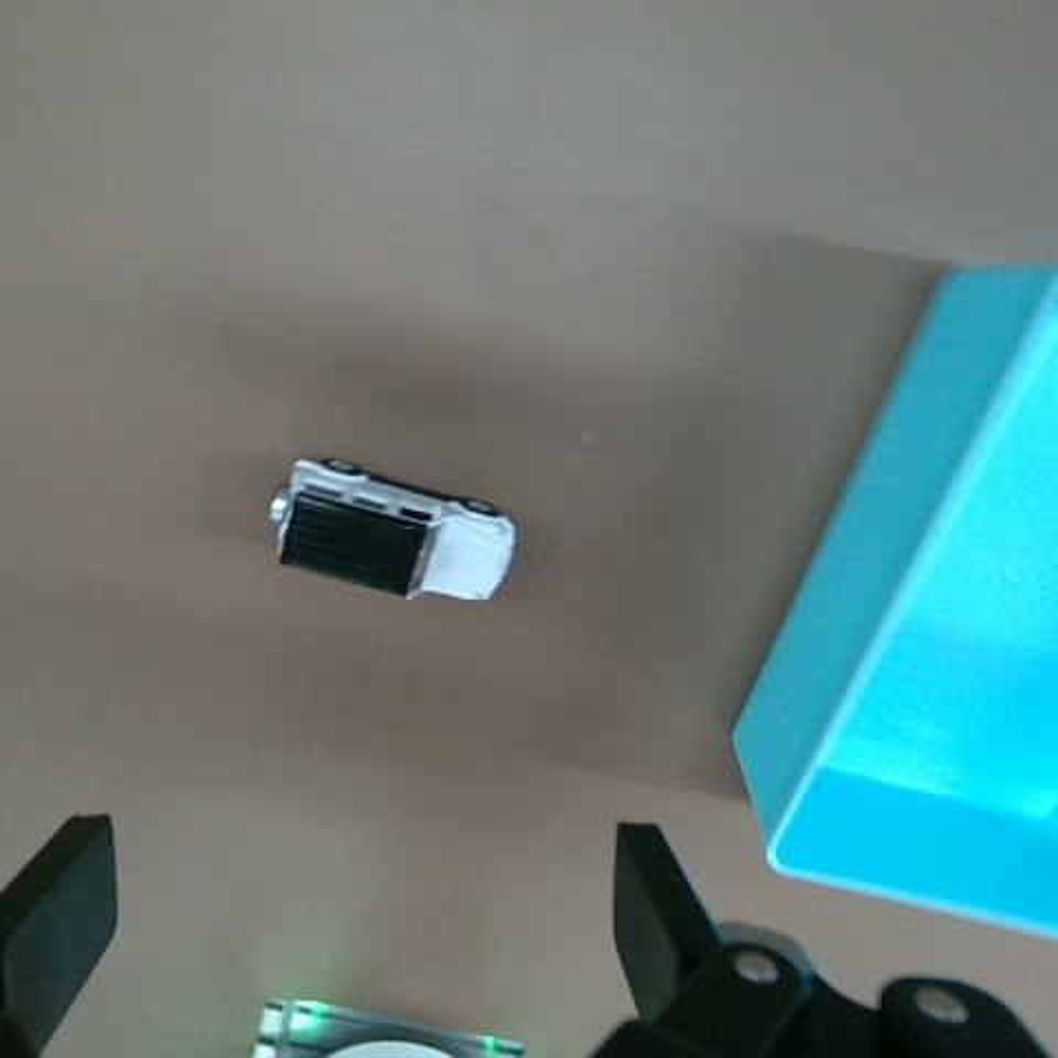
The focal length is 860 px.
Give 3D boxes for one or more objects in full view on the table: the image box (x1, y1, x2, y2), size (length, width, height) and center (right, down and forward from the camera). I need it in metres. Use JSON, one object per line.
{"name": "white toy car", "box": [269, 458, 516, 600], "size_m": [0.124, 0.052, 0.051], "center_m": [-0.072, -0.003, 0.454]}

